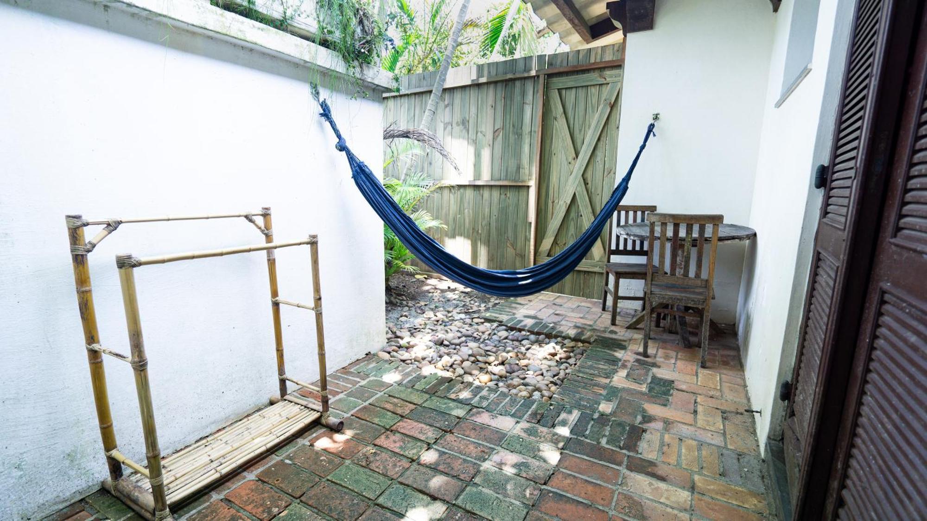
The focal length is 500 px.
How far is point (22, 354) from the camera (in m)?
1.49
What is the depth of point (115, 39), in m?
1.60
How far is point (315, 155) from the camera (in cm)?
224.7
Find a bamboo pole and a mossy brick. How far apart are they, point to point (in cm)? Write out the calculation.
Bamboo pole: at (92, 339), depth ≈ 155.0 cm
Mossy brick: at (410, 502), depth ≈ 162.6 cm
Offset across the image ≈ 111.7 cm
Depth offset = 162.6 - 155.0 = 7.6 cm
Distance = √(offset across the image² + depth offset²) = √(111.7² + 7.6²) = 112.0 cm
